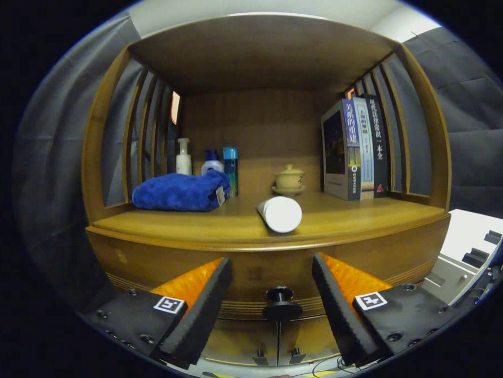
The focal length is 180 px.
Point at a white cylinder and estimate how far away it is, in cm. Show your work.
Position in the image: (279, 210)
Edge pixels: (267, 223), (297, 202)
Size in pixels = √((297 - 267)² + (223 - 202)²) = 37 px
True size ≈ 4.0 cm
Depth = focal length · true size / size in pixels = 180 · 4.0 / 37 = 19.5 cm
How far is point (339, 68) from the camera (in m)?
0.378
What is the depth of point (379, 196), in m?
0.365
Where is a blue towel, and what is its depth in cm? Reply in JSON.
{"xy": [174, 192], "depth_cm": 29.4}
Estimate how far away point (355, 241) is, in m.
0.168
